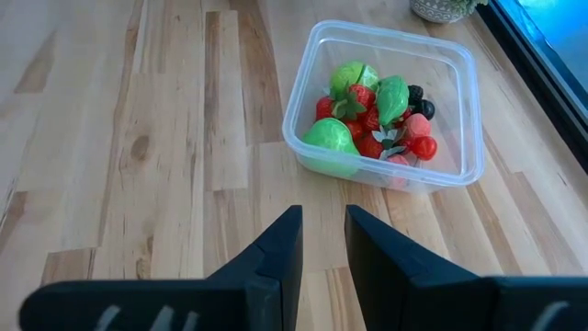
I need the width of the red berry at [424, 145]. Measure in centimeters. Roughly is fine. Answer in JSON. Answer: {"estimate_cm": 3}
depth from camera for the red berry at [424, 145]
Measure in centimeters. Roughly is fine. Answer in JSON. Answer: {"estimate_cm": 30}
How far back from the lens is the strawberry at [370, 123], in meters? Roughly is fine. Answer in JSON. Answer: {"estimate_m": 0.30}
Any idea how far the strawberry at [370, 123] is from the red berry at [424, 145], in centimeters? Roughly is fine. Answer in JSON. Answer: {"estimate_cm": 6}
